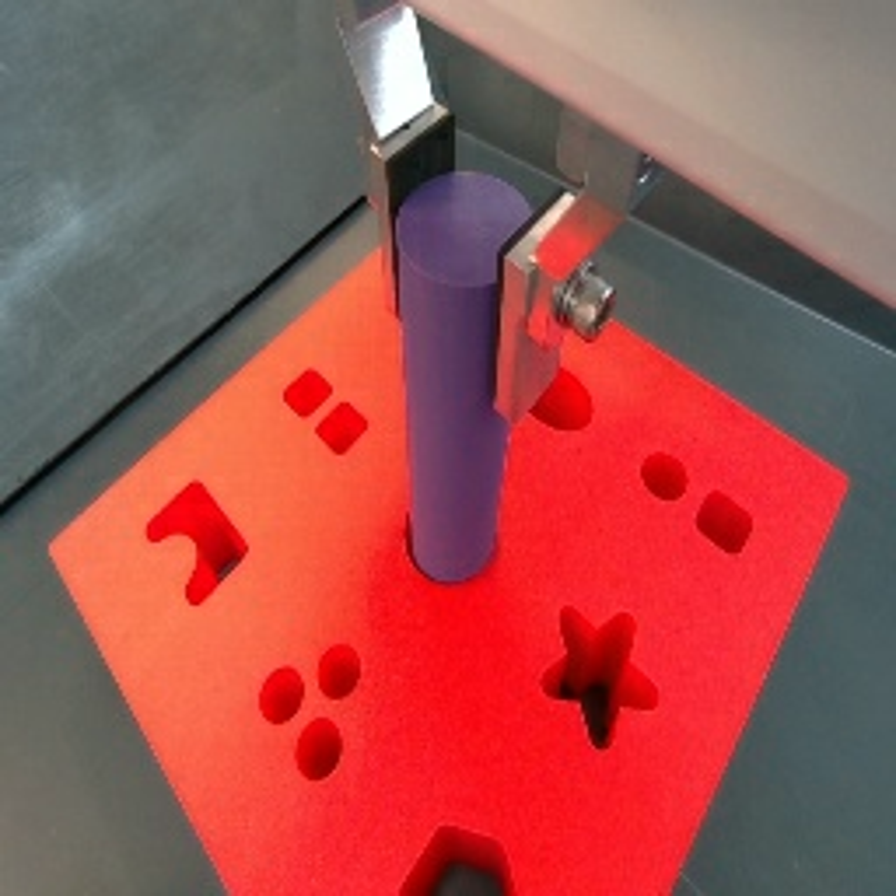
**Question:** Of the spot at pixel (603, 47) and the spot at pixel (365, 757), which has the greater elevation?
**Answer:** The spot at pixel (603, 47).

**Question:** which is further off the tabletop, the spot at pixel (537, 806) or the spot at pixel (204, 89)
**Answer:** The spot at pixel (204, 89).

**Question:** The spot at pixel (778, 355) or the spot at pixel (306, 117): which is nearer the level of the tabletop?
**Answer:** The spot at pixel (778, 355).

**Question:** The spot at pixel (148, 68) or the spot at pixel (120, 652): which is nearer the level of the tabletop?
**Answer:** The spot at pixel (120, 652).

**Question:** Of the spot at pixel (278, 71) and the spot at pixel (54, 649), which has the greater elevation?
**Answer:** The spot at pixel (278, 71).

